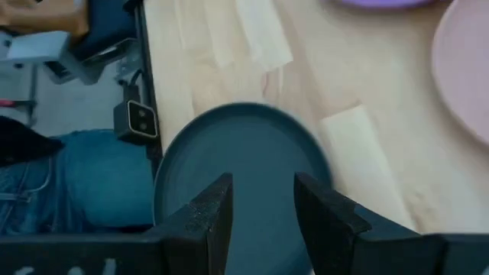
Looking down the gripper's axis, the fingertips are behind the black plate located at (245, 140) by 162 millimeters.
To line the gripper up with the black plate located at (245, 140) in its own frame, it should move 8 millimeters left and 42 millimeters down.
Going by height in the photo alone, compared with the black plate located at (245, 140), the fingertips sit lower.
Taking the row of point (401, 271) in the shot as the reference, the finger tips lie above it.
